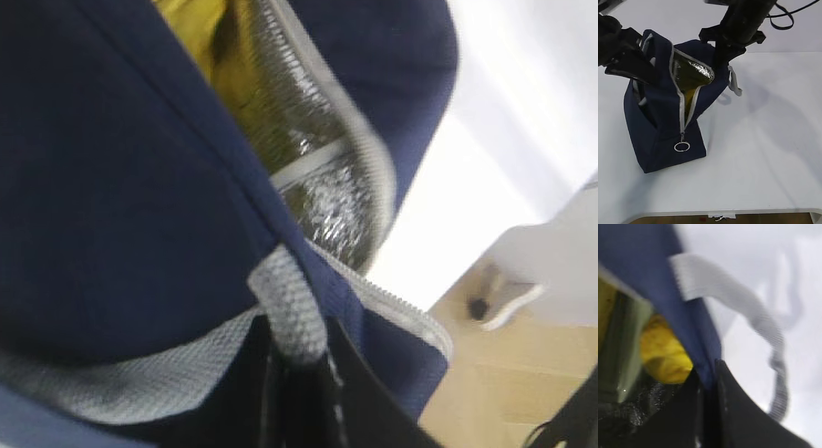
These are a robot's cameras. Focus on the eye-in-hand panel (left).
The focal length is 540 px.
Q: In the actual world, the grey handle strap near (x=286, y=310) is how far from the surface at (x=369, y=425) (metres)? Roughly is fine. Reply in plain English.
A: The Euclidean distance from the grey handle strap near (x=286, y=310) to the surface at (x=369, y=425) measures 0.03 metres.
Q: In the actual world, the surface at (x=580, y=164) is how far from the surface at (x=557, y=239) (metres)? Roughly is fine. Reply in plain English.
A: The Euclidean distance from the surface at (x=580, y=164) to the surface at (x=557, y=239) measures 0.79 metres.
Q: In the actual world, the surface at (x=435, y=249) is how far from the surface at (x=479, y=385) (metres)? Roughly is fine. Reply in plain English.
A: The Euclidean distance from the surface at (x=435, y=249) to the surface at (x=479, y=385) measures 1.19 metres.
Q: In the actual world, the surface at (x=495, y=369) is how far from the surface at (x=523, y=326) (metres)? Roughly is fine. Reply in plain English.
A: The Euclidean distance from the surface at (x=495, y=369) to the surface at (x=523, y=326) measures 0.16 metres.
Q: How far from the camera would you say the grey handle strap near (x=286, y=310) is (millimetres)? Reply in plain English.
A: In camera coordinates, the grey handle strap near (x=286, y=310) has a depth of 99 millimetres.
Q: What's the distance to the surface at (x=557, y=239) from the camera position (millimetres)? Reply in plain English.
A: The distance between the lens and the surface at (x=557, y=239) is 1224 millimetres.
